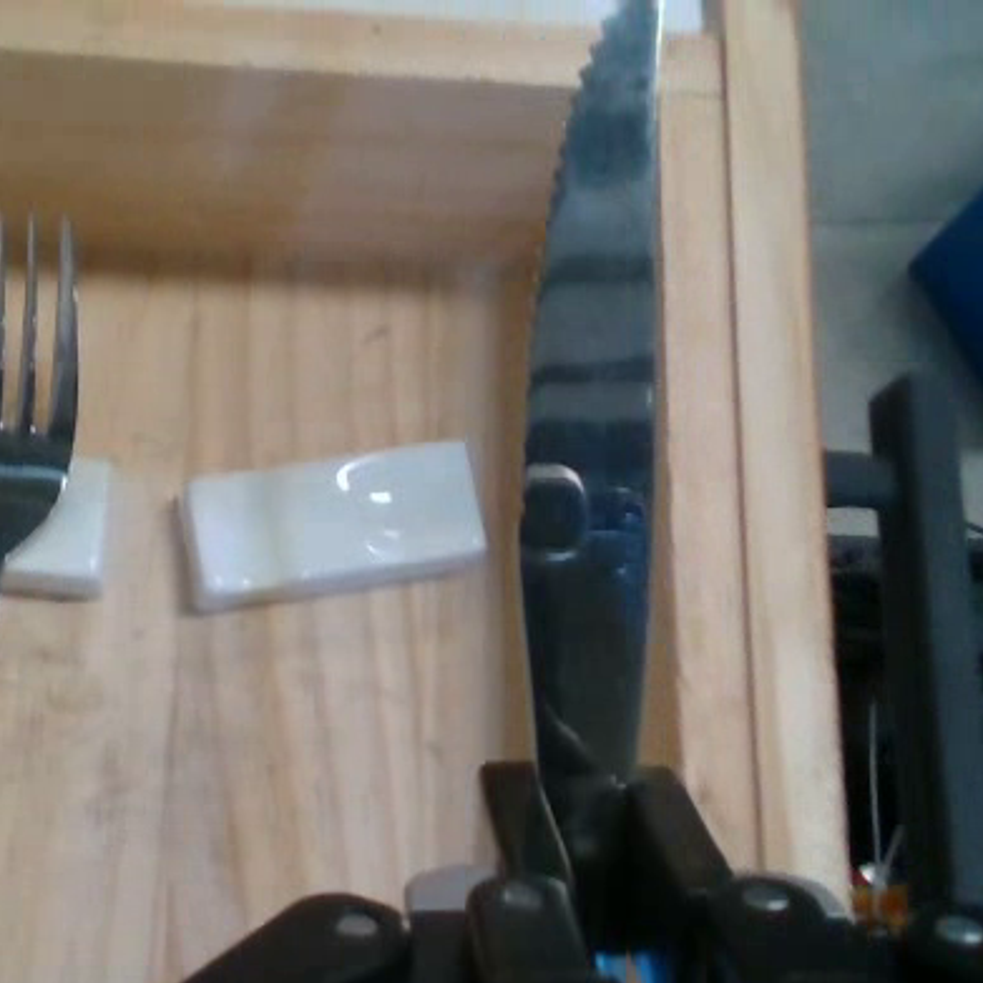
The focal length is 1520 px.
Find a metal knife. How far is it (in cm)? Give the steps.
Position in the image: (592, 353)
Edges: (528, 387), (654, 393)
Apparent size = √((654 − 528)² + (393 − 387)²) = 126 px
Physical size ≈ 1.4 cm
Distance from the camera = focal length × physical size / apparent size = 1520 × 1.4 / 126 = 16.9 cm
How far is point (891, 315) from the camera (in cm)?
119.1
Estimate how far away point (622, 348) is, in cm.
17.4
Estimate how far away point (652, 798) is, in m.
0.169
